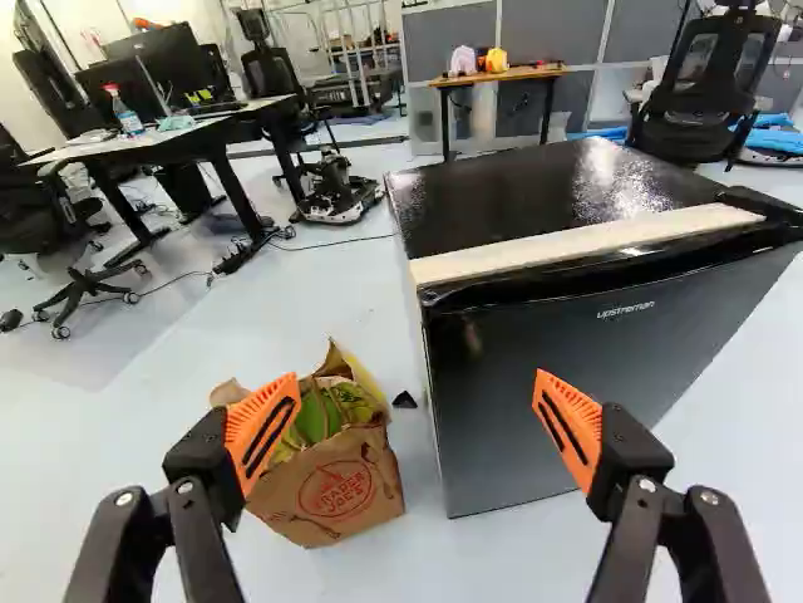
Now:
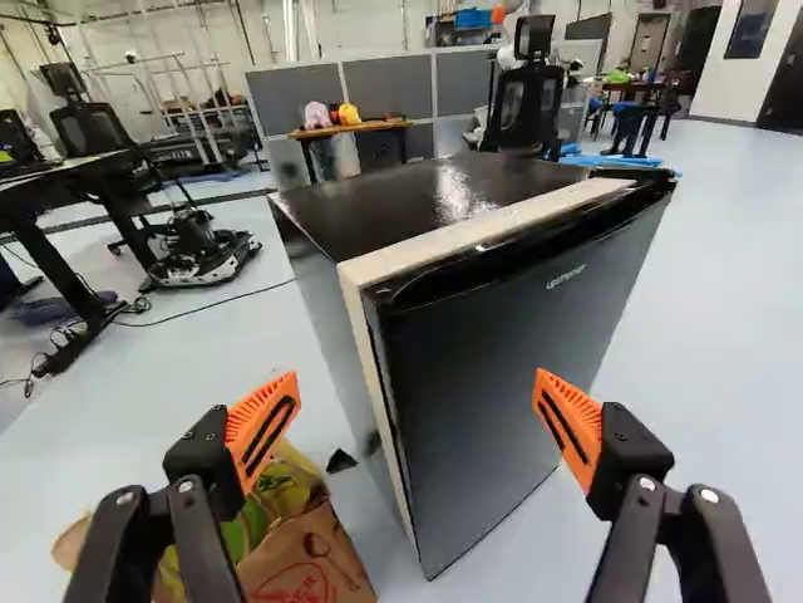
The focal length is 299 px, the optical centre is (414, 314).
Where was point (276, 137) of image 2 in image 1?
[418, 84]
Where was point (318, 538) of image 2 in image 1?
[371, 449]
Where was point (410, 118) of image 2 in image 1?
[568, 65]
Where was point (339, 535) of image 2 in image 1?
[386, 454]
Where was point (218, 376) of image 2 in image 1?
[331, 304]
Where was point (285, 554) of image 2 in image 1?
[347, 451]
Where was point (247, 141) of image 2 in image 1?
[394, 83]
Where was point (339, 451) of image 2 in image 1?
[405, 393]
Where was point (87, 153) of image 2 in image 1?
[265, 94]
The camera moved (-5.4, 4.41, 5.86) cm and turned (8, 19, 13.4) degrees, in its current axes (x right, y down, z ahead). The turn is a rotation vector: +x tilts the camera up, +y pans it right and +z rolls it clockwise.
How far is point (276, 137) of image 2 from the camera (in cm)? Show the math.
Same point in image 1: (418, 84)
Lens distortion: small
Corrected for the turn = (418, 84) rotated by (-8, -19, -13.4) degrees = (271, 146)
Parallax in y = 146 - 137 = 9 px, too small to triangulate
Depth ≈ 270.3 cm
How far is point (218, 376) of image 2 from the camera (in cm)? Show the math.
Same point in image 1: (331, 304)
Lens distortion: small
Corrected for the turn = (331, 304) rotated by (-8, -19, -13.4) degrees = (213, 384)
Parallax in y = 384 - 376 = 8 px, too small to triangulate
Depth ≈ 122.1 cm
